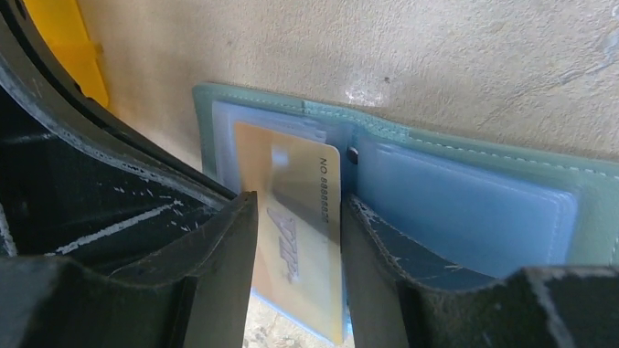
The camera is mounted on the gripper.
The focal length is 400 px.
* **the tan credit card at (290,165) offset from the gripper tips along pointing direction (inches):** 0.4
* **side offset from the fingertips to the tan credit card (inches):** left 0.1
